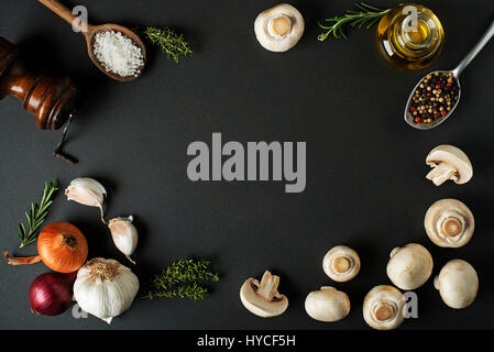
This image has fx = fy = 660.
> I'd like the distance from the camera to the red onion.
I'd say 558 mm.
> Estimate the camera's range to point (352, 29).
Maybe 573 mm.
> How far apart are the glass jar of olive oil at pixel (409, 36) and the thyme sprig at pixel (183, 281) in real space, point to point?
Roughly 283 mm in a straight line.
> I'd like to know the distance between the red onion at pixel (52, 293) and point (132, 141).
146 mm
> What's the distance from my viewpoint to the mushroom cap at pixel (449, 223)?
Approximately 550 mm.
> The thyme sprig at pixel (183, 281) is less than 350 mm from camera, true? (yes/no)
no
> How far away from the viewer does point (132, 141) sit?
Looks like 578 mm.
